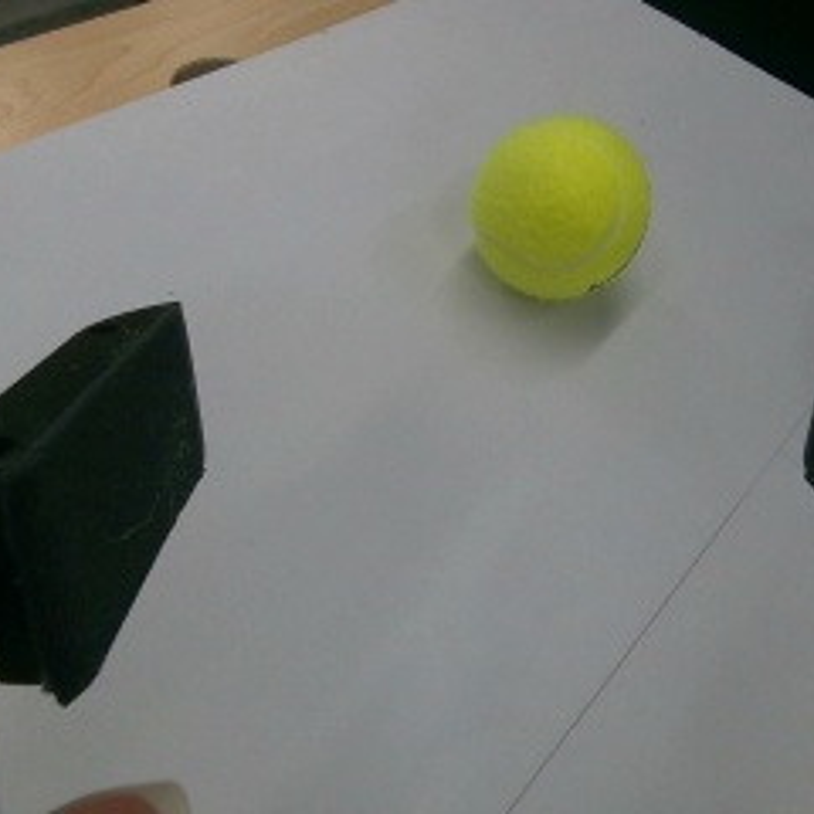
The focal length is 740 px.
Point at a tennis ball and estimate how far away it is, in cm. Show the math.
Location: (561, 191)
Opposite edges: (561, 117), (561, 296)
Size in pixels = 296 - 117 = 179 px
Physical size: about 6.2 cm
Depth = focal length * physical size / size in pixels = 740 * 6.2 / 179 = 25.6 cm
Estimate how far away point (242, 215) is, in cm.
29.4
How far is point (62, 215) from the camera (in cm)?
27.8
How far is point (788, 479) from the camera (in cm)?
26.1
